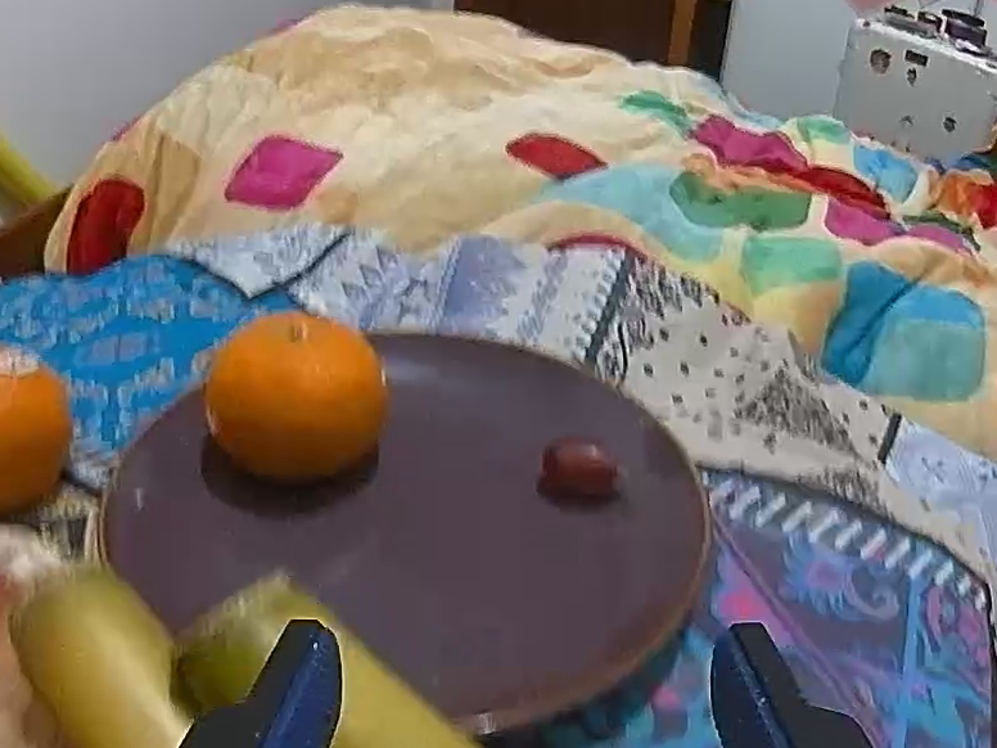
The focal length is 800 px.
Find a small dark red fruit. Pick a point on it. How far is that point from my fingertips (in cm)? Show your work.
Where the fingertips would meet: pixel (526, 668), depth ≈ 12.9 cm
Small dark red fruit: pixel (582, 469), depth ≈ 26.5 cm
Forward = object depth − fingertip depth = 26.5 − 12.9 = 13.6 cm
Right of the fingertips ≈ 2.0 cm
Down from the fingertips ≈ -3.0 cm
Straight-line distance = √(forward² + right² + down²) = √(13.6² + 2.0² + (-3.0)²) = 14.1 cm
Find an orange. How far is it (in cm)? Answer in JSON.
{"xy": [297, 388], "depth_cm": 24.4}
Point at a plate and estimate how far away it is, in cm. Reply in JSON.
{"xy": [511, 603], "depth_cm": 23.4}
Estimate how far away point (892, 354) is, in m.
0.495
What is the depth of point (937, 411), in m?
0.461
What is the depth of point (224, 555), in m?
0.235
